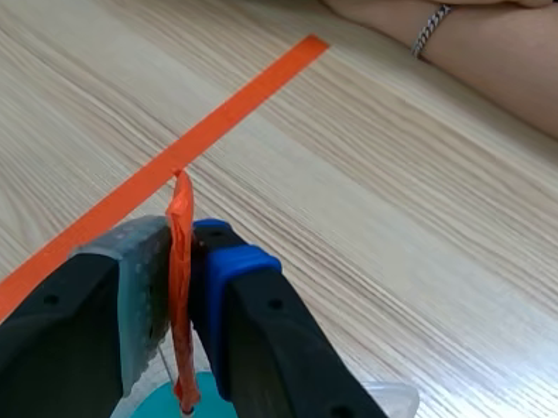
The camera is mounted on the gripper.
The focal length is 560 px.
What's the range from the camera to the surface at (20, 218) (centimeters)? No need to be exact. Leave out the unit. 33
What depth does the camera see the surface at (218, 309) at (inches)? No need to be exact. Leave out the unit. 4
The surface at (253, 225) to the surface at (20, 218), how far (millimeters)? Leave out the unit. 146
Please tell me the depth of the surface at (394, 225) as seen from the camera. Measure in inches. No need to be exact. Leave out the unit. 14
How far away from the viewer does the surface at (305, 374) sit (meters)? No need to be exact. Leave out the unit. 0.07
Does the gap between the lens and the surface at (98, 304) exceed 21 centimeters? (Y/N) N
